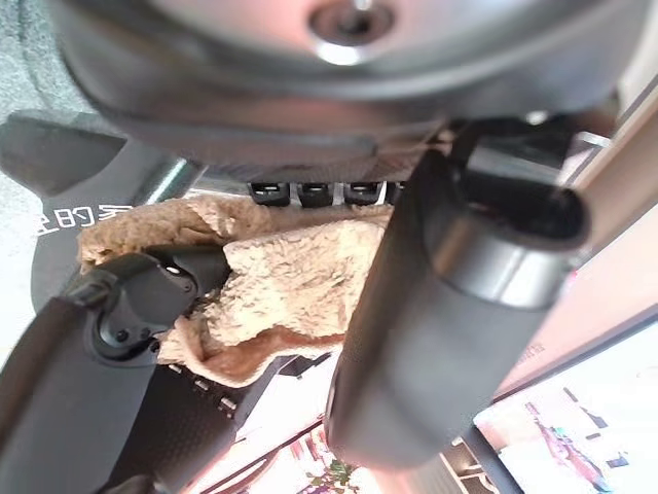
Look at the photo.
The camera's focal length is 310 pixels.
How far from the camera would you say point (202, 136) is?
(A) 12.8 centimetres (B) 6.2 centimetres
(B) 6.2 centimetres
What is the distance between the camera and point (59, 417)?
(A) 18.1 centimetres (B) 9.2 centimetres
(B) 9.2 centimetres
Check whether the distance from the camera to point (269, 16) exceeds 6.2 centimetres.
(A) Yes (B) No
(B) No
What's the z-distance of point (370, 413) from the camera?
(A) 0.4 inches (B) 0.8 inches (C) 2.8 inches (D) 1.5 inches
(C) 2.8 inches
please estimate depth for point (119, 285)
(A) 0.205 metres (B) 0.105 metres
(B) 0.105 metres
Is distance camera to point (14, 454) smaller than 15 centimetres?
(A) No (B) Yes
(B) Yes
